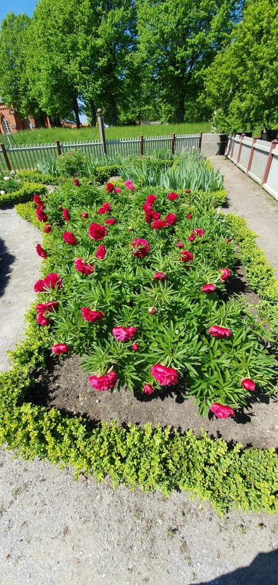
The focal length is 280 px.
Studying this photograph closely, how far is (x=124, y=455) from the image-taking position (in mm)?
2008

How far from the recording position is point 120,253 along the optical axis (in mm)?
2912

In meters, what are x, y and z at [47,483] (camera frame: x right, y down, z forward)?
(-0.70, 1.47, 2.12)

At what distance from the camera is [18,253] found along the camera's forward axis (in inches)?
227

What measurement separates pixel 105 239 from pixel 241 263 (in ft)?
8.40

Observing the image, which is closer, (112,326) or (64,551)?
(64,551)

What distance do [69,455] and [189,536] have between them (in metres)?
0.96

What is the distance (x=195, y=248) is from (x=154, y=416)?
1921 mm

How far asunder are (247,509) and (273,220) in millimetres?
6226

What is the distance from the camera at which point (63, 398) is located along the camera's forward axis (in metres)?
2.65

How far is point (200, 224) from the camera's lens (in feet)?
13.1

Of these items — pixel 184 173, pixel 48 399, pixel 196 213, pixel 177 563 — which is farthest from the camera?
pixel 184 173

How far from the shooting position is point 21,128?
145ft

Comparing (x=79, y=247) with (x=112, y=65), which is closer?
(x=79, y=247)

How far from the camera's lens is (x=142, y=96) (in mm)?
28281

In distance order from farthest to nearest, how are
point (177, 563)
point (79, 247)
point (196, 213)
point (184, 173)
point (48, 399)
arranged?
point (184, 173) → point (196, 213) → point (79, 247) → point (48, 399) → point (177, 563)

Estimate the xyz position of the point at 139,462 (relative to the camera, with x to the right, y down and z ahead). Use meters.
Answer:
(0.00, 1.24, 2.00)

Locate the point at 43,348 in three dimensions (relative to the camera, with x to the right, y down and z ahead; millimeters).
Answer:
(-1022, 604, 2945)

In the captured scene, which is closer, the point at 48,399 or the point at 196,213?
the point at 48,399

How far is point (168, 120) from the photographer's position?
32.9 metres

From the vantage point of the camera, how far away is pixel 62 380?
2814mm

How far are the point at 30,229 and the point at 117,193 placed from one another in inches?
120

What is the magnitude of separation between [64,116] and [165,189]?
1204 inches
